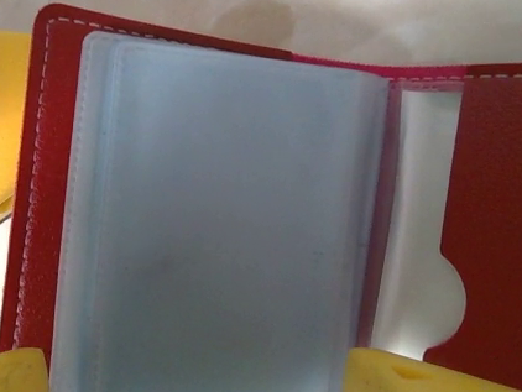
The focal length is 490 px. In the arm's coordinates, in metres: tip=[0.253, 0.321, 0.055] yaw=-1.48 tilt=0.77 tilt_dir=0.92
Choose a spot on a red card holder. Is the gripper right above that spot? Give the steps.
Red card holder: pixel (515, 234)
Spot straight below the gripper: (226, 355)
Error right in the picture ≈ 0.051 m
Error up in the picture ≈ 0.027 m
Picture right, in the arm's axes = (cos(yaw), sin(yaw)) = (cos(-1.48), sin(-1.48)) = (0.091, -0.996)
Picture up, in the arm's axes = (-sin(yaw), cos(yaw)) = (0.996, 0.091)
Move = error right × picture right + error up × picture up = 0.051 × (0.091, -0.996) + 0.027 × (0.996, 0.091) = (0.032, -0.048) m
Target = tip + move = (0.253, 0.321) + (0.032, -0.048) = (0.285, 0.273) m
Length of the move = √(0.032² + (-0.048)²) = 0.058 m
Lined up (within 0.02 m)? 0.058 ≥ 0.02, so no
